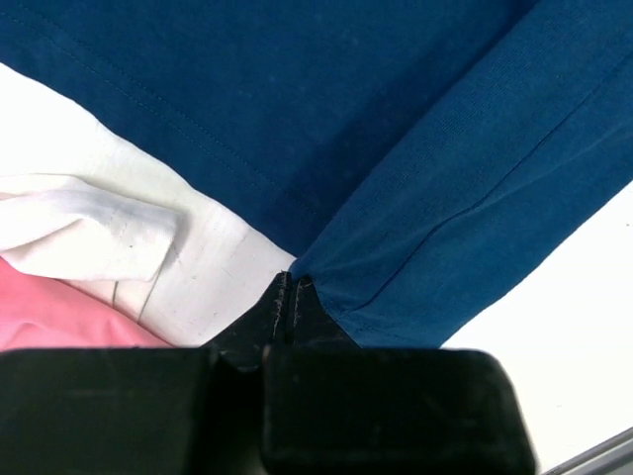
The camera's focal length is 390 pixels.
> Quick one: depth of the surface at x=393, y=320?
19 cm
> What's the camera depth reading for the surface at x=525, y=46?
13 cm
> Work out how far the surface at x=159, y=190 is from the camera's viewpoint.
18 cm
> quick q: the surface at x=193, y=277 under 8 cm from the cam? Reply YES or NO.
NO
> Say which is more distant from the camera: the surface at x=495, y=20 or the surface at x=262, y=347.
the surface at x=495, y=20
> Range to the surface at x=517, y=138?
15 cm
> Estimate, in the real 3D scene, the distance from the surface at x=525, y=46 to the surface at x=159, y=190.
16 cm
